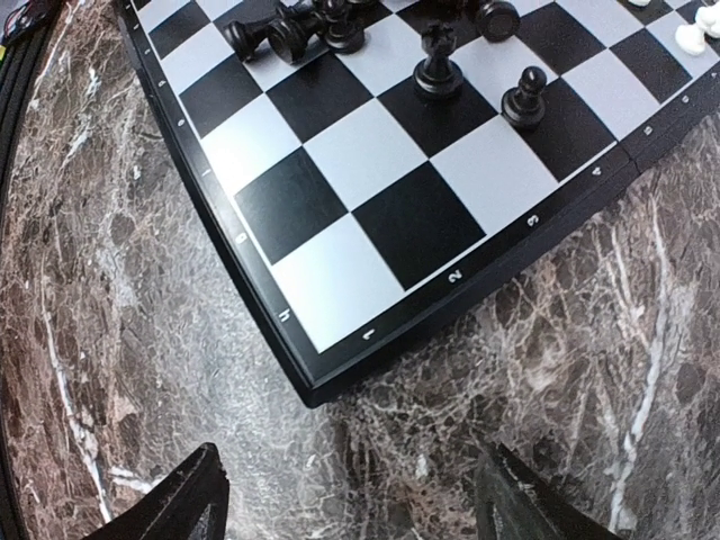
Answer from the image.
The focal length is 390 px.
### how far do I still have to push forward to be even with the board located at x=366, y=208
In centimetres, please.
~5.7 centimeters

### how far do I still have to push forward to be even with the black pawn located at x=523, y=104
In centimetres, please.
~6.2 centimeters

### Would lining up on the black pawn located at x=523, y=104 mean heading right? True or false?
true

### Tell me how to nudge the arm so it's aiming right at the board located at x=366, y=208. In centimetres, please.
0.5 centimeters right / 5.2 centimeters up

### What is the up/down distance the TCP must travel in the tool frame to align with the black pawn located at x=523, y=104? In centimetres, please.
8.9 centimeters up

